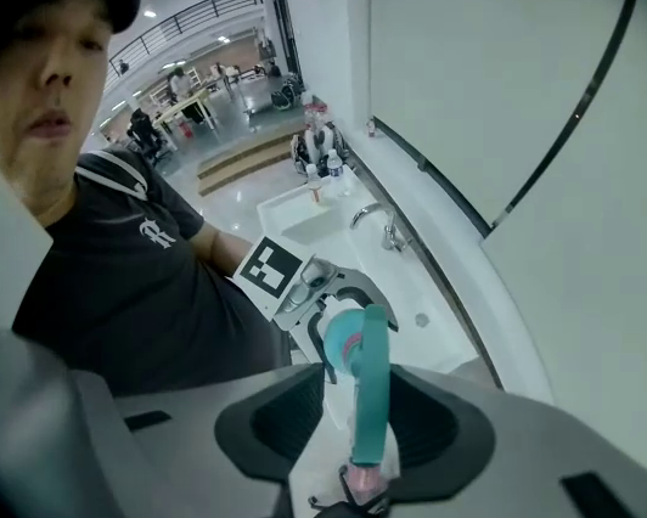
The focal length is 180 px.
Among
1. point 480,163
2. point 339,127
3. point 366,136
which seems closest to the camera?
point 480,163

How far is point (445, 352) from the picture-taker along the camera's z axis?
0.487m

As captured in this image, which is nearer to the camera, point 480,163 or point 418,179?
point 480,163

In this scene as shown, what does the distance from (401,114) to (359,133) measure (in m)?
0.686

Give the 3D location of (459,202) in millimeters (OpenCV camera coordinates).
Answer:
(990, -446, 1125)

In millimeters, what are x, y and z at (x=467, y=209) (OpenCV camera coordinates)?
(1024, -382, 1073)

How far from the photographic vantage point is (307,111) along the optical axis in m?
2.429

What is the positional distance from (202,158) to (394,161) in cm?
283.6

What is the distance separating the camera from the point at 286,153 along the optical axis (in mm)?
2339

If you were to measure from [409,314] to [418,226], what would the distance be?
993 mm

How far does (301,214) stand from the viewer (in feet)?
2.856

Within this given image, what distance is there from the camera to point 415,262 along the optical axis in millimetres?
645

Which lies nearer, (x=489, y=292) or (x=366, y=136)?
(x=489, y=292)

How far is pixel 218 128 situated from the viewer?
114.11 inches

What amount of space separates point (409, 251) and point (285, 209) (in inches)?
23.88

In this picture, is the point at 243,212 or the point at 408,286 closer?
the point at 408,286

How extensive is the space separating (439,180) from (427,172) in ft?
0.536

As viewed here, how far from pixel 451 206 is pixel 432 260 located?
456 millimetres

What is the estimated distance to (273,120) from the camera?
2655mm

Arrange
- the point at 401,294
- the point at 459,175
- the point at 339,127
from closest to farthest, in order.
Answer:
the point at 401,294, the point at 459,175, the point at 339,127

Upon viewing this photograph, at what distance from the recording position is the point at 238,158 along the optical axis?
2426mm

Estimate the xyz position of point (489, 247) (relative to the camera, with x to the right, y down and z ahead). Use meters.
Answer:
(1.105, -0.102, 0.943)

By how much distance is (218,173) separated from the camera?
2385mm
